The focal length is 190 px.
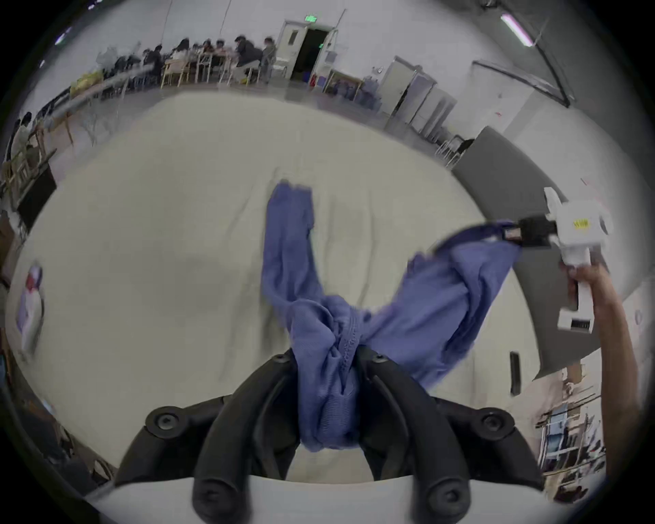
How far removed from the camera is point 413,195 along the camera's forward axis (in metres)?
0.58

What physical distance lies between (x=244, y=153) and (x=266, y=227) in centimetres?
25.5

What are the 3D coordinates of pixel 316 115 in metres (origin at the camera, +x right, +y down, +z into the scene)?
(-0.053, -0.711, 0.764)

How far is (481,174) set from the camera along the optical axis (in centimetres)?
93.2

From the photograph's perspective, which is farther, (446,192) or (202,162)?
(446,192)

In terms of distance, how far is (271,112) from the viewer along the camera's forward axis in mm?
637

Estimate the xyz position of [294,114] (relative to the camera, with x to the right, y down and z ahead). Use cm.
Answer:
(-14.7, -65.0, 68.4)

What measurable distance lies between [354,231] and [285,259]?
0.16 metres

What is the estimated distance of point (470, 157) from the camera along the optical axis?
1003 millimetres

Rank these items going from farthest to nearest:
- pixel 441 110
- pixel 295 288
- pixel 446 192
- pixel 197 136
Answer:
1. pixel 441 110
2. pixel 446 192
3. pixel 197 136
4. pixel 295 288

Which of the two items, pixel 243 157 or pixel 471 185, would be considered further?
pixel 471 185

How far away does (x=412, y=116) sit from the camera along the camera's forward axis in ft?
16.84

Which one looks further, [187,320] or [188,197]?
[188,197]

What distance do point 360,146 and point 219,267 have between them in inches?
26.96

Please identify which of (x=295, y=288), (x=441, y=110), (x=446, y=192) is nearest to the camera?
(x=295, y=288)

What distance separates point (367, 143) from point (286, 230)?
667 mm

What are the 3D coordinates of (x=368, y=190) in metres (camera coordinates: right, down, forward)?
(0.108, -0.193, 0.489)

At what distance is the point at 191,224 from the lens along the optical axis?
264mm

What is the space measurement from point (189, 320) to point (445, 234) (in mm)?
657

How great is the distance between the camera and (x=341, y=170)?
50.0 cm

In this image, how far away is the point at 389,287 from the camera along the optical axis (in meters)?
0.34

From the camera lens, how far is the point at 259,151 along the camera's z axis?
1.406 ft

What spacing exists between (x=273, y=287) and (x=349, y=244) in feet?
0.54
